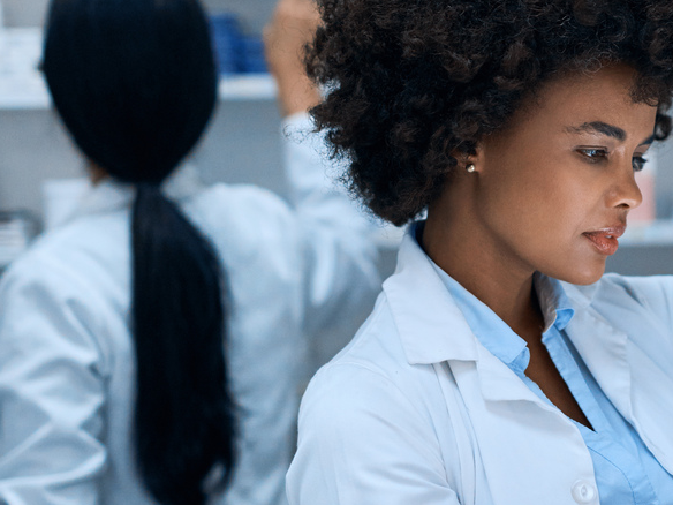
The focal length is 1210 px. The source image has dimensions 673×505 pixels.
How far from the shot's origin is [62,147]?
3.45 metres

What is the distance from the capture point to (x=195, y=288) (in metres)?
1.96

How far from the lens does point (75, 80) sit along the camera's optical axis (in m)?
1.96

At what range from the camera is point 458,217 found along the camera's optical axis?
1.38 metres

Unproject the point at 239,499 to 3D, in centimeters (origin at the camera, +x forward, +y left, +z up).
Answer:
(208, 16, -42)

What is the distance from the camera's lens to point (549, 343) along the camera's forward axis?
55.1 inches

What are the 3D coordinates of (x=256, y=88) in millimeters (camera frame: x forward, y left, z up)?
(3058, 196, 411)

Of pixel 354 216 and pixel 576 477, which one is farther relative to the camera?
pixel 354 216

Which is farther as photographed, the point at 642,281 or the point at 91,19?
the point at 91,19

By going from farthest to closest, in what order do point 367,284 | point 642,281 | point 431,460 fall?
1. point 367,284
2. point 642,281
3. point 431,460

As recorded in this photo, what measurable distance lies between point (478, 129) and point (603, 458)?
0.38 meters

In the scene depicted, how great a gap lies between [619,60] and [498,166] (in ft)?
0.57

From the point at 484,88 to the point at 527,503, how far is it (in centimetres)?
43

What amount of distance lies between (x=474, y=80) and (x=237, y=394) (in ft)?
3.17

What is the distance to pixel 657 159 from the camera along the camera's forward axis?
3.28 m

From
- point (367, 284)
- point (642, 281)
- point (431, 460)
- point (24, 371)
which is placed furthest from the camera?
point (367, 284)

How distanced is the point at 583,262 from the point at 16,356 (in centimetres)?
100

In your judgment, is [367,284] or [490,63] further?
[367,284]

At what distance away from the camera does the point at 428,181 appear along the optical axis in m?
1.33

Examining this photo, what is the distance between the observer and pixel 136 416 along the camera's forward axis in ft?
6.40

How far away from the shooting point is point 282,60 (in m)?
2.67

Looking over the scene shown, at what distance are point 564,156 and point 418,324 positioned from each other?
238 mm

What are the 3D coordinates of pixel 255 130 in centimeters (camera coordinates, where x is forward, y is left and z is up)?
(343, 22, 34)
